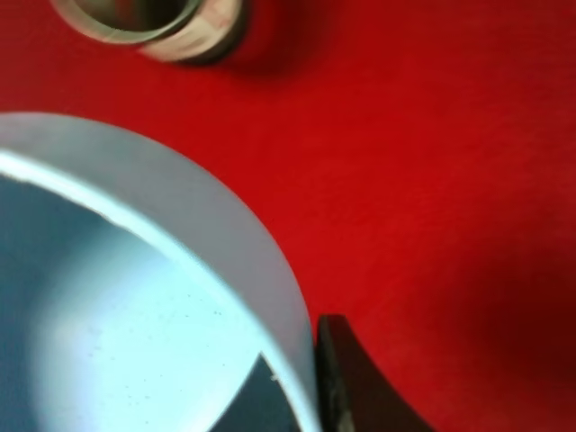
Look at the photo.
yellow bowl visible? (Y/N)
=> N
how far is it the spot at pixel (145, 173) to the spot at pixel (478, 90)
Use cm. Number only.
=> 31.0
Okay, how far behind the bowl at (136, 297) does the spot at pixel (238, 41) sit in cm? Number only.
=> 22.7
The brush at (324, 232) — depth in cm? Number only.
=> Not in this picture
